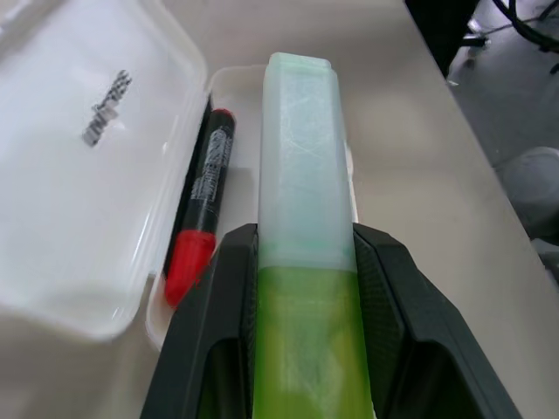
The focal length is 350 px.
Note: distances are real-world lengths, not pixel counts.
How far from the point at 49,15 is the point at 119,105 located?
0.047 m

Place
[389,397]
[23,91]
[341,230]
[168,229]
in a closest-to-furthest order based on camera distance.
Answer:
[389,397] < [341,230] < [23,91] < [168,229]

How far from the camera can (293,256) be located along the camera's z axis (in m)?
0.083

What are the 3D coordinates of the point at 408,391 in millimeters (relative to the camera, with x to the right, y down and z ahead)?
(23, 33, 62)

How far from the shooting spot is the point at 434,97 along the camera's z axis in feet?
0.827

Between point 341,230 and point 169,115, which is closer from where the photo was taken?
point 341,230

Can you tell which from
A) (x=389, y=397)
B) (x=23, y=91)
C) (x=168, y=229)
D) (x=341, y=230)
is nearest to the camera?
(x=389, y=397)

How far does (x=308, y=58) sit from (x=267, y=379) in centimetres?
10.8

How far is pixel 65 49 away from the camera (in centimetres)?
15.9

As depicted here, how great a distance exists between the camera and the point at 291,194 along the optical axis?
0.094 metres

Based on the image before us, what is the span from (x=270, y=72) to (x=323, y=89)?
0.021 m

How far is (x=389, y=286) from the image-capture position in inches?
2.65

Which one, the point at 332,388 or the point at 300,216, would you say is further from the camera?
the point at 300,216

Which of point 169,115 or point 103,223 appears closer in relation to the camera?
point 103,223

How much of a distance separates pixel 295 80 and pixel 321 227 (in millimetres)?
58

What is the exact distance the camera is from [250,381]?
63 millimetres

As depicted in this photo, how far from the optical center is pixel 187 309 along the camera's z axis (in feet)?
0.207

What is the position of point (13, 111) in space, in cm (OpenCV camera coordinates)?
(-10.3, -3.8, 13.2)

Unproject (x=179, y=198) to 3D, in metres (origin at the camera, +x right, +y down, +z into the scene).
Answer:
(-0.056, -0.007, 0.195)

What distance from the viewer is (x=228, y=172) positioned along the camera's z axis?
211 mm

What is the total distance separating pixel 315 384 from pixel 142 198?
0.462 ft

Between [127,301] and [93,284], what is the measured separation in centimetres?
1.8

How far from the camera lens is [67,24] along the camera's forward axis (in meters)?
0.164
